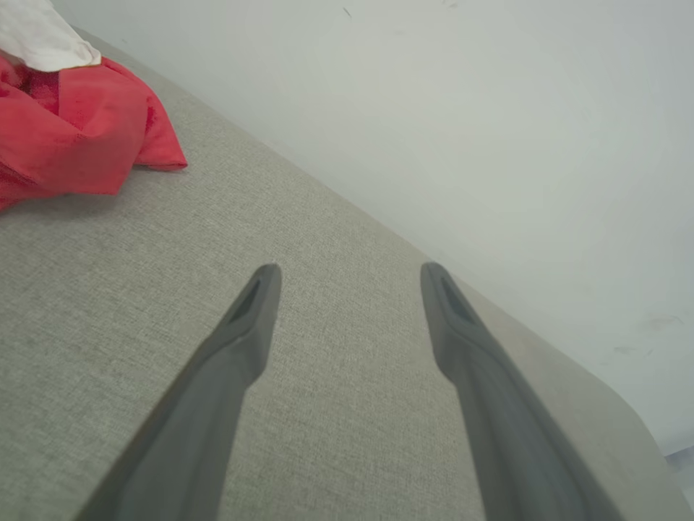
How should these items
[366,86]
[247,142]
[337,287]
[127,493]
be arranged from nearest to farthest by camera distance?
[127,493] < [337,287] < [247,142] < [366,86]

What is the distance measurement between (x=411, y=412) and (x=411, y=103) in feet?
1.46

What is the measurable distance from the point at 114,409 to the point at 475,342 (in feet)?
0.57

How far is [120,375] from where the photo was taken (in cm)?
17.9

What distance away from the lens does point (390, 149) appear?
0.57 meters

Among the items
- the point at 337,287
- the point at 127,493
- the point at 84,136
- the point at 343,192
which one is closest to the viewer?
the point at 127,493

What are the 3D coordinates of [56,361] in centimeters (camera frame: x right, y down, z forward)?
(-13.7, 4.8, 16.8)

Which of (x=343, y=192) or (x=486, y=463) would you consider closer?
(x=486, y=463)

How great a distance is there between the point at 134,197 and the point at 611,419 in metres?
0.65

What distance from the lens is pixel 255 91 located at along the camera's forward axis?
552mm

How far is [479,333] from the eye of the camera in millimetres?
79

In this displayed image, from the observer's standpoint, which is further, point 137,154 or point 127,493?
point 137,154

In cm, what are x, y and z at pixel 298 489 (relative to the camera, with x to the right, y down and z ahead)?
(-2.6, 12.4, 19.4)

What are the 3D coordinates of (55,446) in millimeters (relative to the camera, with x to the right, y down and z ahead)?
(-124, 79, 151)

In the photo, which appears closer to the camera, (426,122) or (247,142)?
(247,142)

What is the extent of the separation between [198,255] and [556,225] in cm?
59.8

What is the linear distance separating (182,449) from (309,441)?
172 millimetres

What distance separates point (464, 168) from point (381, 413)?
1.468 feet

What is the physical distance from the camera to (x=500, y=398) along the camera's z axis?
0.07m

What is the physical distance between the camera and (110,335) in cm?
18.8

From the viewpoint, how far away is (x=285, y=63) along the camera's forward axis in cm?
52.3

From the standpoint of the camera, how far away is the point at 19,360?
0.16 m

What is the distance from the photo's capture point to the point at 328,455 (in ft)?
0.70
